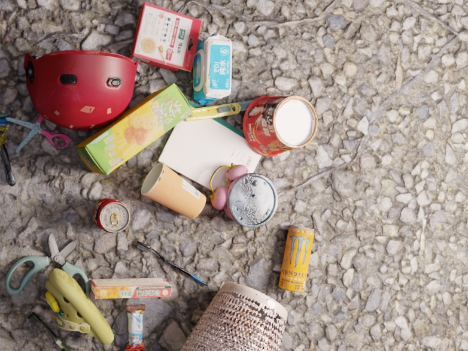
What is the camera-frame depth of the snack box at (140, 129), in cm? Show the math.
Edges: (85, 165), (184, 95)
Real span across the line of sight ≈ 23.6 cm
Span in pixels = √((184 − 85)² + (165 − 95)²) = 121 px
Focal length ≈ 550 px
Depth = focal length × real span / span in pixels = 550 × 23.6 / 121 = 107.3 cm
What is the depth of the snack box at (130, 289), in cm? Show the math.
Edges: (90, 289), (171, 287)
Real span across the line of sight ≈ 16.7 cm
Span in pixels = √((171 − 90)² + (289 − 287)²) = 81 px
Depth = focal length × real span / span in pixels = 550 × 16.7 / 81 = 113.4 cm
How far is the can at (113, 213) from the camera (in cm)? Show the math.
Edges: (92, 215), (129, 215)
Real span across the line of sight ≈ 7.4 cm
Span in pixels = 129 − 92 = 37 px
Depth = focal length × real span / span in pixels = 550 × 7.4 / 37 = 110.0 cm
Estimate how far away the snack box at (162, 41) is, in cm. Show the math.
Edges: (135, 30), (197, 43)
Real span across the line of sight ≈ 13.1 cm
Span in pixels = √((197 − 135)² + (43 − 30)²) = 63 px
Depth = focal length × real span / span in pixels = 550 × 13.1 / 63 = 114.4 cm
